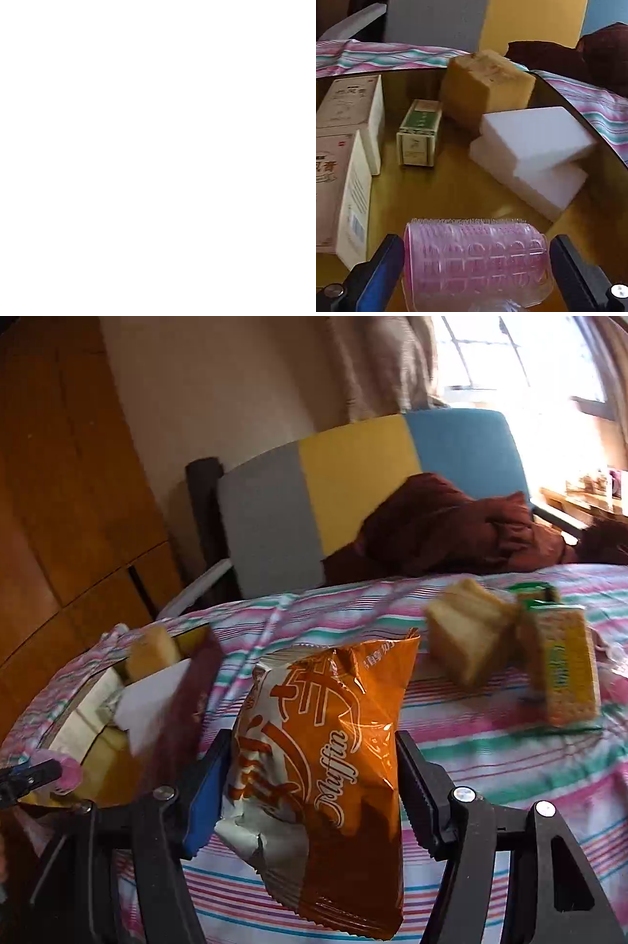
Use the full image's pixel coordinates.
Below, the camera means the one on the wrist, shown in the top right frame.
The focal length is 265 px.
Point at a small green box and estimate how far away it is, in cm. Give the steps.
Pixel: (420, 132)
Endpoints: (398, 130), (437, 136)
Apparent span = √((437 - 398)² + (136 - 130)²) = 39 px
True span ≈ 3.3 cm
Distance from the camera = focal length · true span / apparent span = 265 · 3.3 / 39 = 22.4 cm
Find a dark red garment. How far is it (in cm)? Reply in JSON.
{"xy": [624, 59], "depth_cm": 48.5}
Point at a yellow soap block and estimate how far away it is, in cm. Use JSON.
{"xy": [486, 90], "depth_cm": 22.5}
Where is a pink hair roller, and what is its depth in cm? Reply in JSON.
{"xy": [477, 270], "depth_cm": 10.7}
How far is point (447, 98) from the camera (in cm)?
26.6
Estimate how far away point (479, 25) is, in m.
0.880
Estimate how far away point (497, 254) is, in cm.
11.1
